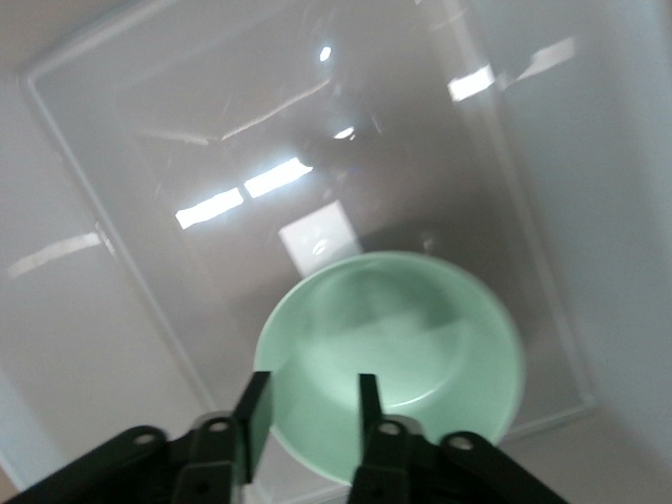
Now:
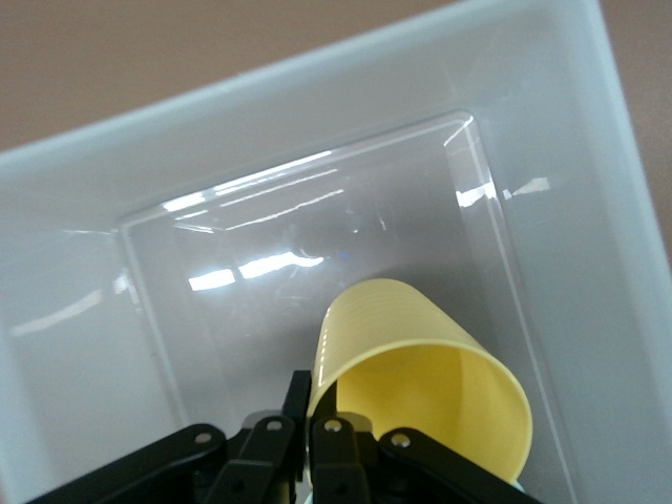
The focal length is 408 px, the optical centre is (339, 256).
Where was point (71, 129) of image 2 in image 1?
out of view
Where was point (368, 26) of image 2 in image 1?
out of view
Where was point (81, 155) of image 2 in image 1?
out of view
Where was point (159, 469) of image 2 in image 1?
on the gripper
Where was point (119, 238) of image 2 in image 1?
[26, 93]
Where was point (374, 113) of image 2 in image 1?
out of view
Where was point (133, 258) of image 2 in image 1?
[48, 115]
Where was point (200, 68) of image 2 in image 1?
out of view
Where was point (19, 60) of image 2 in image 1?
out of view
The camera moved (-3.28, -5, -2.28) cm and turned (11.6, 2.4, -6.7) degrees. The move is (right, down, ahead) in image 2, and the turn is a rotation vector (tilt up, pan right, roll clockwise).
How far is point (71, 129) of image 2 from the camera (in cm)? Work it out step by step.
In image 1: out of view, so can't triangulate
Estimated depth ≈ 24.2 cm
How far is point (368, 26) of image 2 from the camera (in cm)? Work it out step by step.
In image 1: out of view, so can't triangulate
Estimated depth ≈ 23.4 cm
